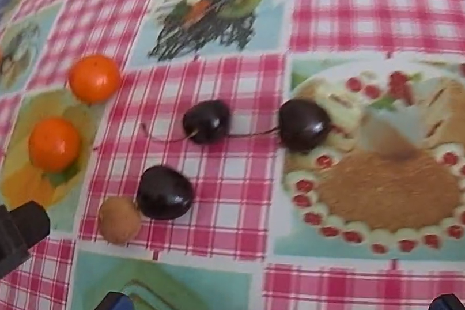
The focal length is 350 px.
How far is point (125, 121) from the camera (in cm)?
21.7
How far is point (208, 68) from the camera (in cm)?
21.4
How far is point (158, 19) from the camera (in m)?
0.244
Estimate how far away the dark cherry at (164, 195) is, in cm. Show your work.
Physical size ~ 2.7 cm
Edges: (157, 219), (173, 168)
Size in pixels = sqrt((173 - 157)**2 + (219 - 168)**2) = 53 px
Depth = focal length * physical size / size in pixels = 350 * 2.7 / 53 = 17.8 cm
